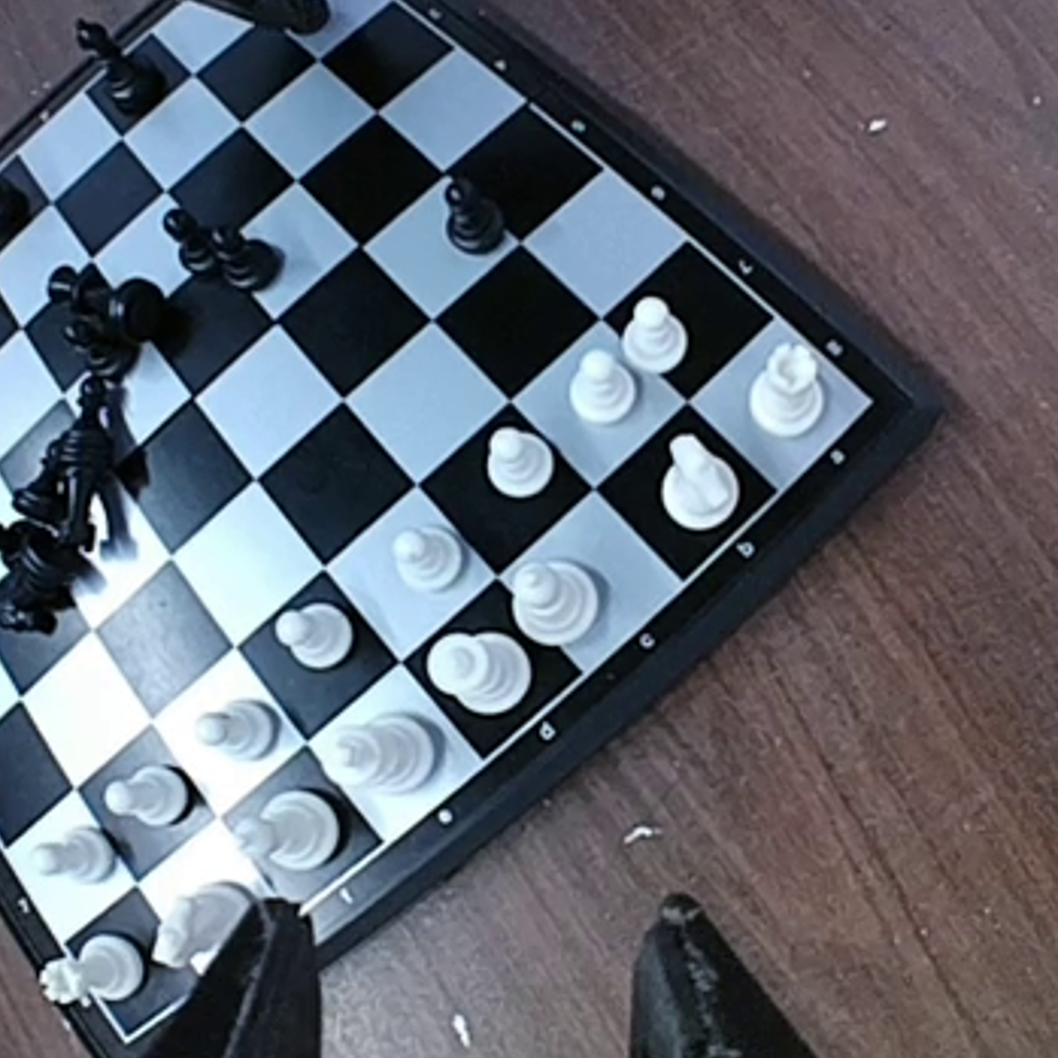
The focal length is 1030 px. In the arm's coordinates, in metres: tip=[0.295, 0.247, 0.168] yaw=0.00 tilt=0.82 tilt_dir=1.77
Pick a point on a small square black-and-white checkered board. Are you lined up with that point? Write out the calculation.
Small square black-and-white checkered board: pixel (313, 416)
Where the gripper would land if lowered vertically: (605, 847)
Gap right in the picture ≈ -0.070 m
Gap up in the picture ≈ 0.112 m
Picture right, in the arm's axes = (cos(yaw), sin(yaw)) = (cos(0.00), sin(0.00)) = (1.000, 0.000)
Picture up, in the arm's axes = (-sin(yaw), cos(yaw)) = (0.000, 1.000)
Move = gap right × picture right + gap up × picture up = -0.070 × (1.000, 0.000) + 0.112 × (0.000, 1.000) = (-0.070, 0.112) m
New position = tip + move = (0.295, 0.247) + (-0.070, 0.112) = (0.225, 0.359) m
Distance to move = √((-0.070)² + 0.112²) = 0.132 m
Lined up (within 0.02 m)? 0.132 ≥ 0.02, so no
